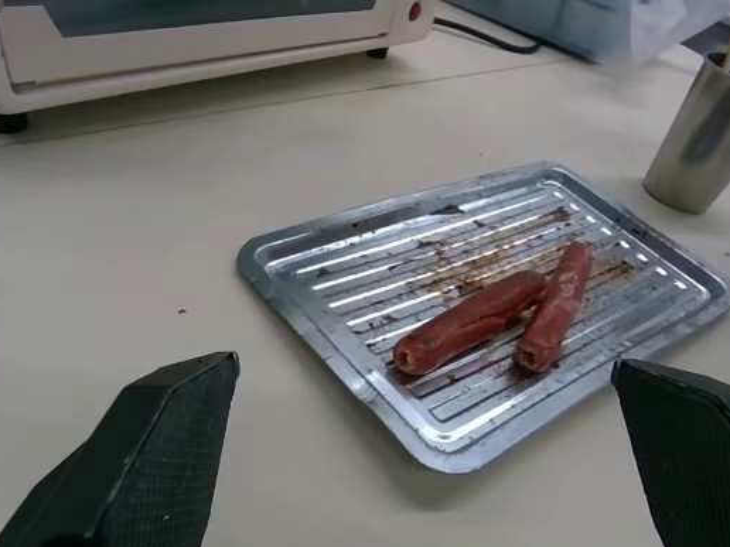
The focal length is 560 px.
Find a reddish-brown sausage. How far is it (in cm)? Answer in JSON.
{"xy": [488, 311], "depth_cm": 22.8}
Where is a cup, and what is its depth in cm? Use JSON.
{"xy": [726, 116], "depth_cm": 32.8}
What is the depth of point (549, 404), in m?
0.208
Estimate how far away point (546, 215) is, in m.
0.319
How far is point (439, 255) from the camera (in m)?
0.269
